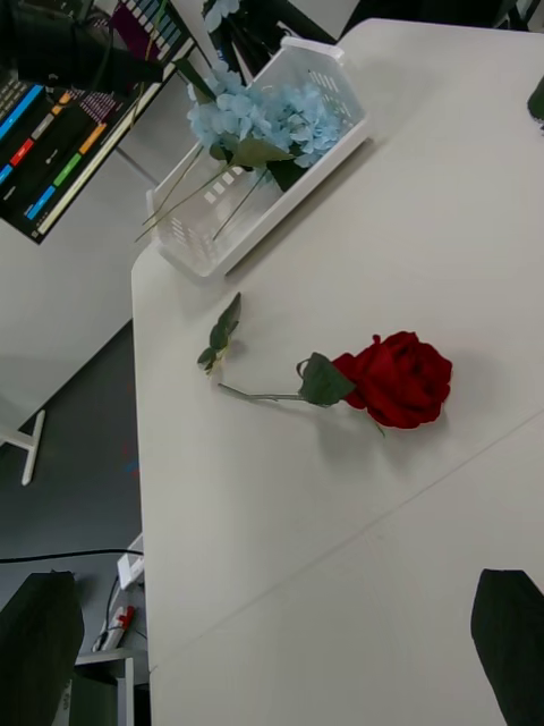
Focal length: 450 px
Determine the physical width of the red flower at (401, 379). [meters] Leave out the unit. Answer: 0.088
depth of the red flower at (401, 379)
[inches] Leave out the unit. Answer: 13.2
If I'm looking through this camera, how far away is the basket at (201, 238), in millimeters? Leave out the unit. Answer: 830
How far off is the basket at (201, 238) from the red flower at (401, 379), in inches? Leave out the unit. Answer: 23.5
